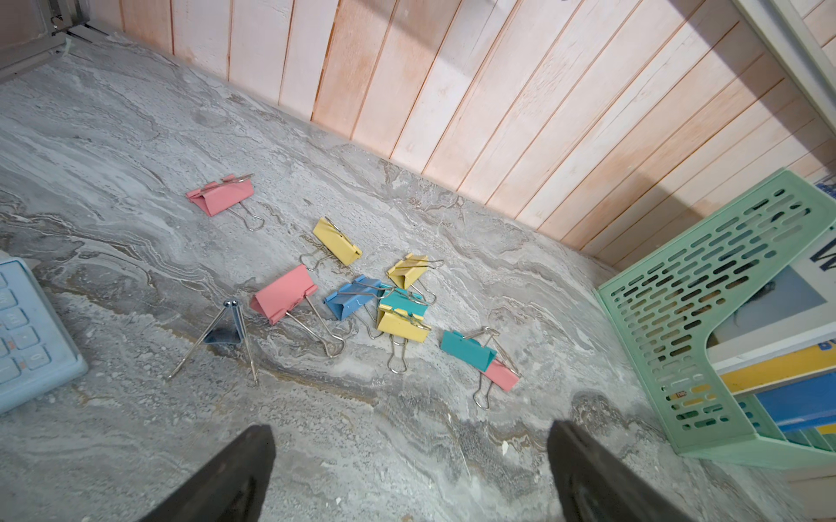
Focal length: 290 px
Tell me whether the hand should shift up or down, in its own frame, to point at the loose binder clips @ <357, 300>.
down
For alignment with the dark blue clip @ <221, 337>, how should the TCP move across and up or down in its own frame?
left 12.9cm, down 4.3cm
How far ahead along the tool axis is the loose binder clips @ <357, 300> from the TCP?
16.4cm
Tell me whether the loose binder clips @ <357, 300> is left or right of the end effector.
left
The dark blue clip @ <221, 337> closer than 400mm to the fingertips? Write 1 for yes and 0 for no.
1
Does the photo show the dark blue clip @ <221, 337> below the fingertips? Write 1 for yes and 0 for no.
0
